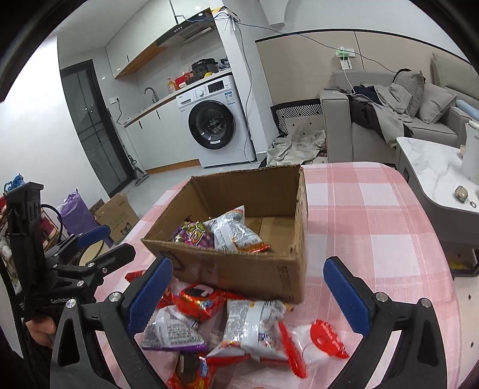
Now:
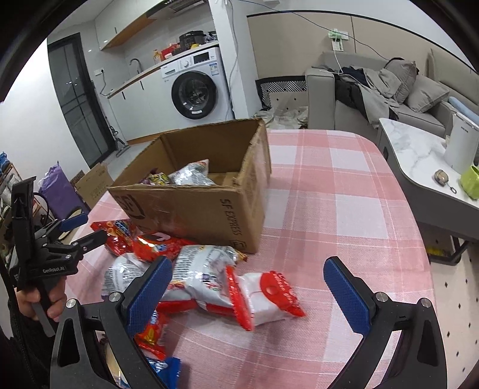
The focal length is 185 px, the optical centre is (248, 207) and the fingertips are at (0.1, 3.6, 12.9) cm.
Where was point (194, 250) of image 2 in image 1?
[244, 307]
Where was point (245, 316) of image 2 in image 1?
[300, 367]
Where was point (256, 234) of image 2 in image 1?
[303, 286]
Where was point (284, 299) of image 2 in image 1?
[332, 347]
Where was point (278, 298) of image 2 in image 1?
[328, 347]
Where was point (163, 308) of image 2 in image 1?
[214, 363]
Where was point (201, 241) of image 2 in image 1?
[247, 294]
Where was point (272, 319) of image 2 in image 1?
[321, 365]
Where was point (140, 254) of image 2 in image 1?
[183, 309]
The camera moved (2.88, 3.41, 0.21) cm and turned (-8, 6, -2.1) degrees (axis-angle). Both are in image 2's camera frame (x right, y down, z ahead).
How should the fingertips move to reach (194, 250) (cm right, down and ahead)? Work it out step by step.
In image 1: (244, 307)
Lens distortion: too large to triangulate
Depth ≈ 17.7 cm
Right of the camera ≈ -5.4 cm
Down from the camera ≈ 4.3 cm
From the fingertips = (right, down, depth) − fingertips = (-5.4, 4.3, 17.7) − (0.1, 3.6, 12.9) = (-5.5, 0.7, 4.8) cm
Would closing now pinch that exact spot? no
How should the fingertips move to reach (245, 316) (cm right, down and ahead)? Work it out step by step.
In image 1: (300, 367)
Lens distortion: too large to triangulate
Depth ≈ 12.6 cm
Right of the camera ≈ -0.2 cm
Down from the camera ≈ 8.5 cm
From the fingertips = (right, down, depth) − fingertips = (-0.2, 8.5, 12.6) − (0.1, 3.6, 12.9) = (-0.3, 4.9, -0.3) cm
Would closing now pinch that exact spot? no
